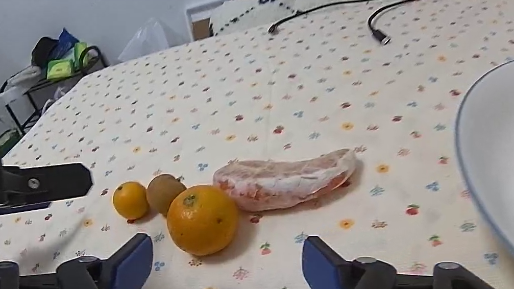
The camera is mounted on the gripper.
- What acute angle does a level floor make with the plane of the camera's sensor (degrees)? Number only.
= 56
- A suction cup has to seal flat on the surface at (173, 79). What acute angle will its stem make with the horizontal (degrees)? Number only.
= 90
